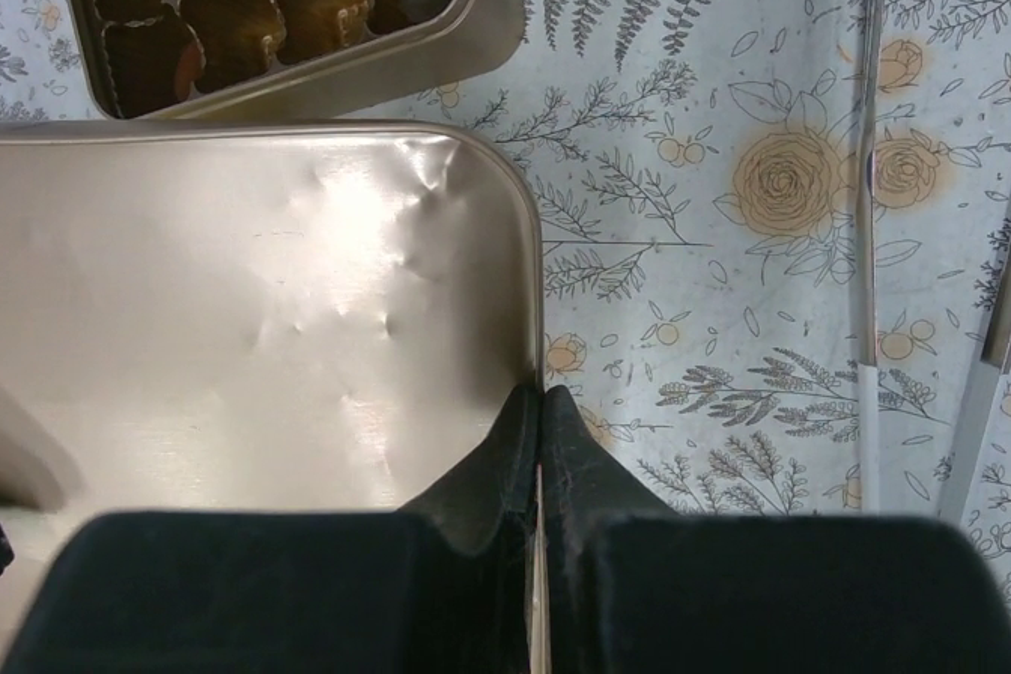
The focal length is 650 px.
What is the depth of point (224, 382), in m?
0.15
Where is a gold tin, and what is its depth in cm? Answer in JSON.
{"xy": [394, 63], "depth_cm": 25.6}
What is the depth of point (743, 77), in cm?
25.8
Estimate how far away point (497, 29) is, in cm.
25.9
